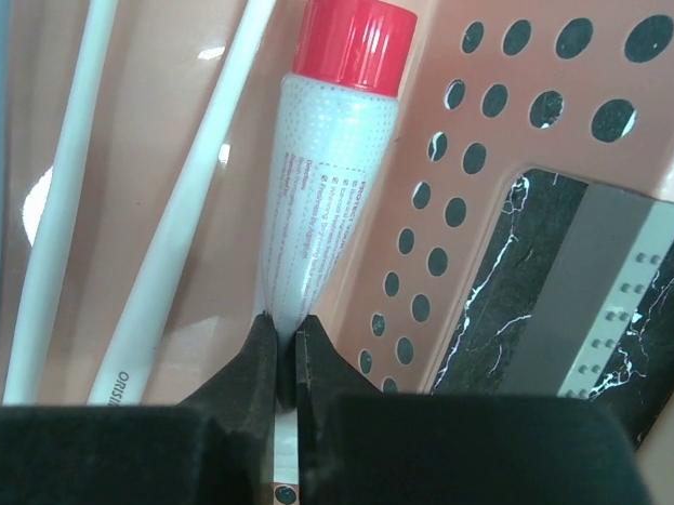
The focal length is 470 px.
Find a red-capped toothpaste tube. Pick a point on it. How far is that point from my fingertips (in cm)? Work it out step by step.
Where the fingertips would meet: at (270, 319), depth: about 14.9 cm
Red-capped toothpaste tube: at (340, 85), depth: about 10.6 cm
Ahead = object depth - fingertip depth = 10.6 - 14.9 = -4.3 cm
Right of the fingertips: about 1.8 cm
Down from the fingertips: about -5.8 cm
Distance = sqrt(ahead^2 + right^2 + down^2) = sqrt((-4.3)^2 + 1.8^2 + (-5.8)^2) = 7.4 cm
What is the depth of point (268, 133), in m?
0.135
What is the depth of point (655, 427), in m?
0.275
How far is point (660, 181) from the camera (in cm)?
8.3
